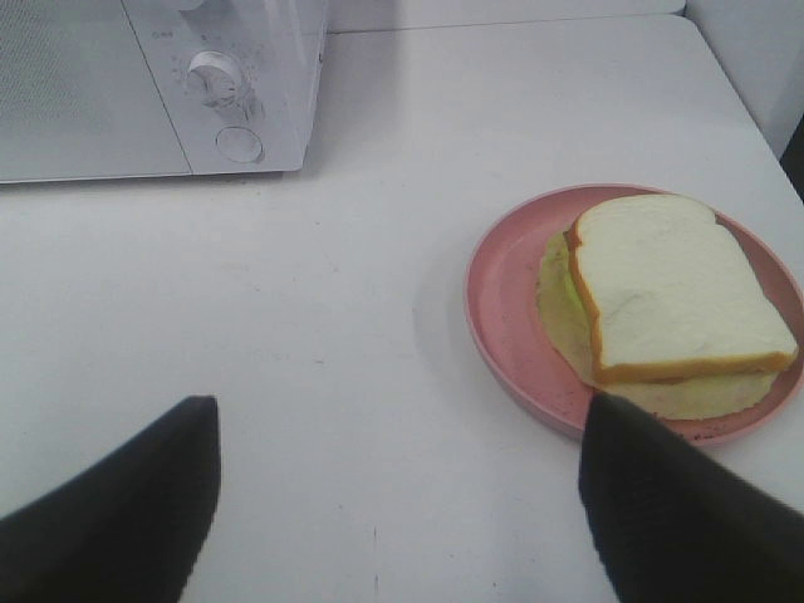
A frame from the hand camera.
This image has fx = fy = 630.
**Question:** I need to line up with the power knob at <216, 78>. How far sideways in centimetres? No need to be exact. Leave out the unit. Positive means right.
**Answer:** -12

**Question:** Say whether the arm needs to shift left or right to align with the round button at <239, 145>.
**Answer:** left

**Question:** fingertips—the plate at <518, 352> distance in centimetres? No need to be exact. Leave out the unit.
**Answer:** 30

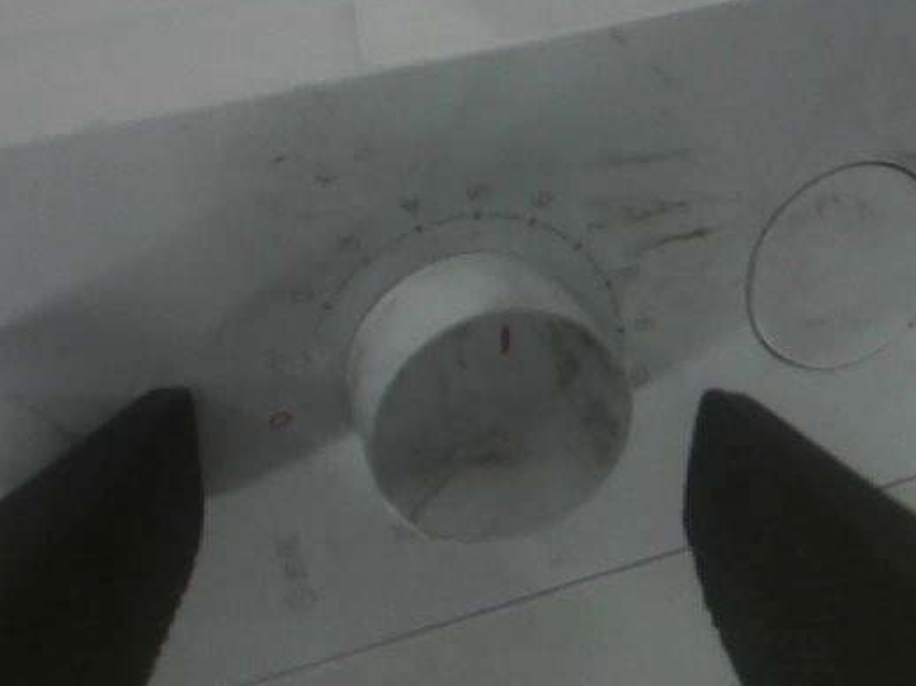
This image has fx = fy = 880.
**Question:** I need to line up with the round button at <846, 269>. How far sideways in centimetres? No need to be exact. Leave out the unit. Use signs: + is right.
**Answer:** 6

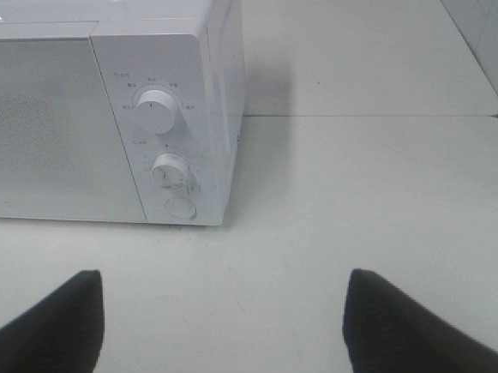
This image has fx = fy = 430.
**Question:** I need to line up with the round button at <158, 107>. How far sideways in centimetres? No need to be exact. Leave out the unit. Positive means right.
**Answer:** -5

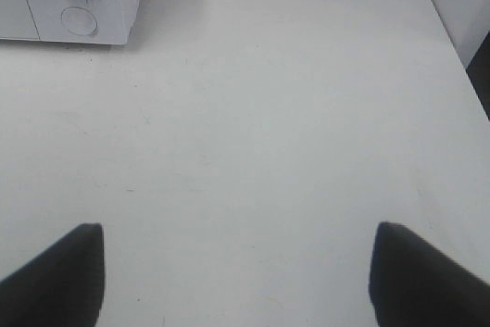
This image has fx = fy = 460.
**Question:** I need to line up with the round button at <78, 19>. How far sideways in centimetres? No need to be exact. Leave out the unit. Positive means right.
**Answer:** -16

